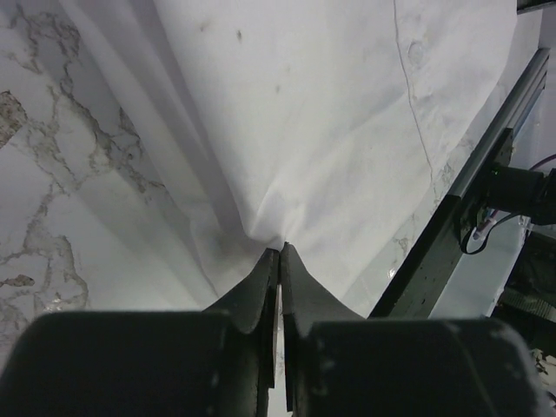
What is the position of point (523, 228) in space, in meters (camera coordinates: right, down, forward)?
(0.624, 0.048, 0.873)

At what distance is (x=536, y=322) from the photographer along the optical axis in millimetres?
3636

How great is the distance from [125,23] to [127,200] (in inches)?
2.53

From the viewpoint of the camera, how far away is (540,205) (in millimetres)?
428

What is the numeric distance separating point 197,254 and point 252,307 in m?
0.094

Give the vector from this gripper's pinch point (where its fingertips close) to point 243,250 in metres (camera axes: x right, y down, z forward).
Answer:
(-0.017, 0.001, 0.015)

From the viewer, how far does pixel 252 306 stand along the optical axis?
8.1 centimetres

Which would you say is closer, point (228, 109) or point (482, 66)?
point (228, 109)

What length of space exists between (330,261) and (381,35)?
127mm

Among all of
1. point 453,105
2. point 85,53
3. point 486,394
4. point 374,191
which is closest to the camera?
point 486,394

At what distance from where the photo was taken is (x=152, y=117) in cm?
13.1

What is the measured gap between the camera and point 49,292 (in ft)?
0.409

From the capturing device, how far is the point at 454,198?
435mm

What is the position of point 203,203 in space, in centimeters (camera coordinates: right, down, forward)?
(-3.5, -0.3, 15.2)

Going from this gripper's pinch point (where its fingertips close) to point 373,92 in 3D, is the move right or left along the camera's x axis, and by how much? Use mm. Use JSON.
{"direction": "right", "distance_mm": 52}

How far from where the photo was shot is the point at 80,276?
0.131 meters

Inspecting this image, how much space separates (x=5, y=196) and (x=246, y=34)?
0.327 ft

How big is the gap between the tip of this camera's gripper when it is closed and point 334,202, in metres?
0.048

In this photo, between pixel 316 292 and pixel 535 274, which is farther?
pixel 535 274

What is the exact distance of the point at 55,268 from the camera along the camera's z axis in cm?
12.4

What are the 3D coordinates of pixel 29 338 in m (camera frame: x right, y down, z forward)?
(-0.024, 0.012, 0.032)

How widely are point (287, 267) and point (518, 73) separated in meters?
0.557

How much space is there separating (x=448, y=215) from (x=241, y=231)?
35.2 centimetres

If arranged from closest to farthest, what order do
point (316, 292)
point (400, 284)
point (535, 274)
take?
point (316, 292)
point (400, 284)
point (535, 274)

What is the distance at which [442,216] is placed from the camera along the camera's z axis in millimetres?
423

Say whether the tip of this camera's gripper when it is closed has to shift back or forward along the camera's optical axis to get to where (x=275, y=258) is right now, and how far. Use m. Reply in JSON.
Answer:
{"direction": "back", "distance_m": 0.022}

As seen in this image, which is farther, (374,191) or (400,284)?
(400,284)
